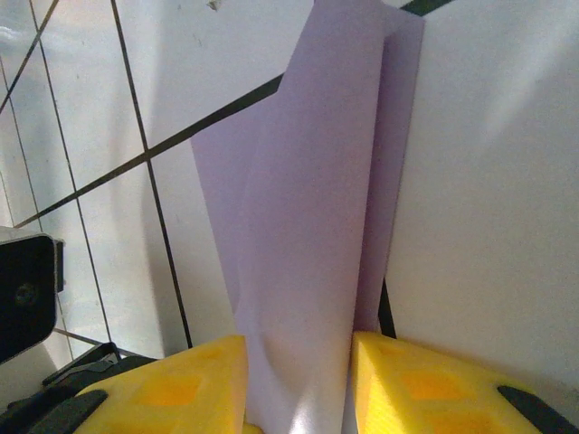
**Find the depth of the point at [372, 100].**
around 0.077m

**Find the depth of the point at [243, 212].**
around 0.114m

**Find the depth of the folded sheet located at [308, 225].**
around 0.095m

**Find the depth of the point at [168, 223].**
around 0.152m

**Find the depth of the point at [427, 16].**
around 0.071m

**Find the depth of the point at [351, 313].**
around 0.092m

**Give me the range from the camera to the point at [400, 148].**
around 0.079m

